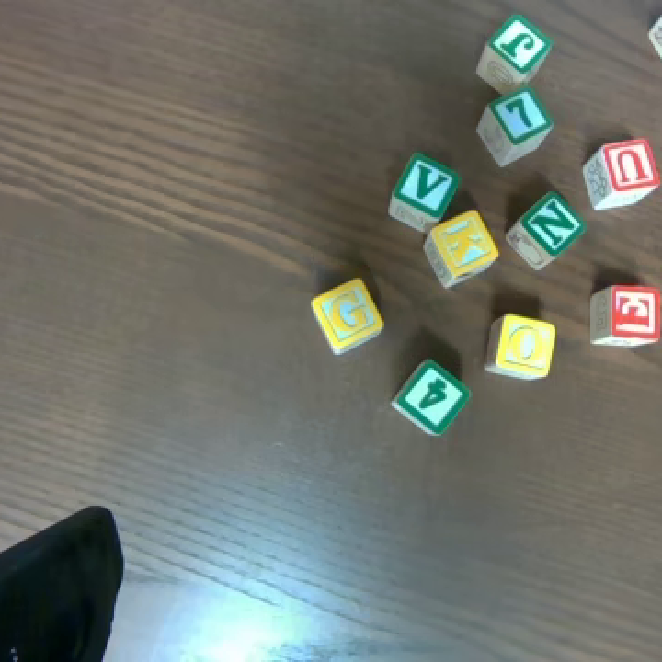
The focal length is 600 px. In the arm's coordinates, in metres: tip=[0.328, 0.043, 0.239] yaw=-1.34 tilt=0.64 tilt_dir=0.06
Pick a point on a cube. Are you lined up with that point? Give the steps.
Cube: pixel (348, 315)
Going straight down, the gripper lands at: (346, 467)
Gap right in the picture ≈ -0.002 m
Gap up in the picture ≈ 0.081 m
Picture right, in the arm's axes = (cos(yaw), sin(yaw)) = (cos(-1.34), sin(-1.34)) = (0.229, -0.973)
Picture up, in the arm's axes = (-sin(yaw), cos(yaw)) = (0.973, 0.229)
Move = gap right * picture right + gap up * picture up = -0.002 * (0.229, -0.973) + 0.081 * (0.973, 0.229) = (0.078, 0.020) m
New position = tip + move = (0.328, 0.043) + (0.078, 0.020) = (0.406, 0.063) m
Length of the move = sqrt(0.078^2 + 0.020^2) = 0.081 m
Lined up (within 0.02 m)? 0.081 >= 0.02, so no
